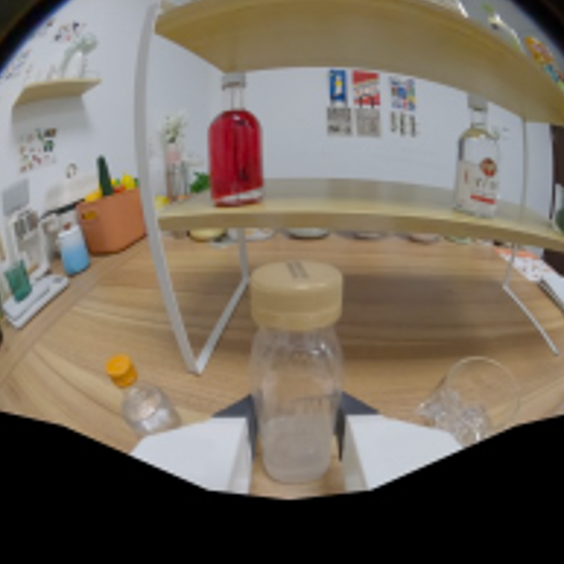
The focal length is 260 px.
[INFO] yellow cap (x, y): (121, 369)
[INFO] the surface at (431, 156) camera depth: 61.7 in
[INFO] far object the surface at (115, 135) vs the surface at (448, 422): the surface at (115, 135)
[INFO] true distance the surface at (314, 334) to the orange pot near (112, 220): 24.6 in
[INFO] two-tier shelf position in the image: (357, 208)
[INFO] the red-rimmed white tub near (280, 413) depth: not visible
